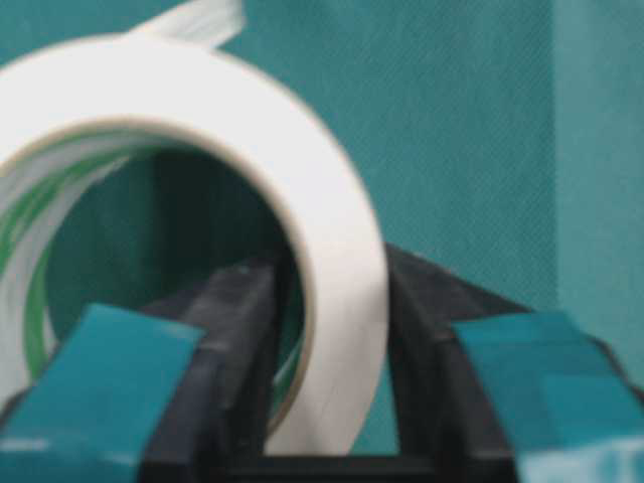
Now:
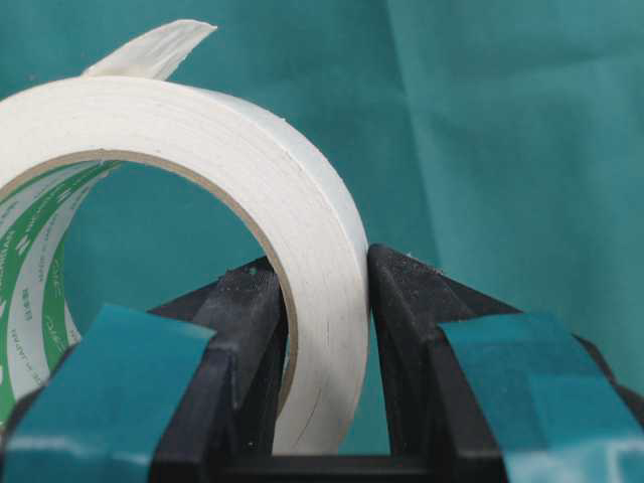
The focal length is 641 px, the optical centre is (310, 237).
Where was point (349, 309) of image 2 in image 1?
moved
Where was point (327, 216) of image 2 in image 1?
moved
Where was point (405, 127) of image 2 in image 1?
out of view
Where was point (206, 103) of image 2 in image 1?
moved
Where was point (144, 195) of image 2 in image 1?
out of view
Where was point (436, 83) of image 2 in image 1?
out of view
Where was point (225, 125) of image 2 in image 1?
moved
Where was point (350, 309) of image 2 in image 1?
moved
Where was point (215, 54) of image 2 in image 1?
out of view
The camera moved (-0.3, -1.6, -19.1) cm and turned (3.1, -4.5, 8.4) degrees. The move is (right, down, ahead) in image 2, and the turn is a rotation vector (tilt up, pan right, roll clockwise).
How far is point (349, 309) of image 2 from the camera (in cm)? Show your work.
Match in image 1: it moved, so can't triangulate
Depth by eye: about 13.0 cm
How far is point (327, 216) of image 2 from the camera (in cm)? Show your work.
Match in image 1: it moved, so can't triangulate
Depth by eye: about 12.6 cm
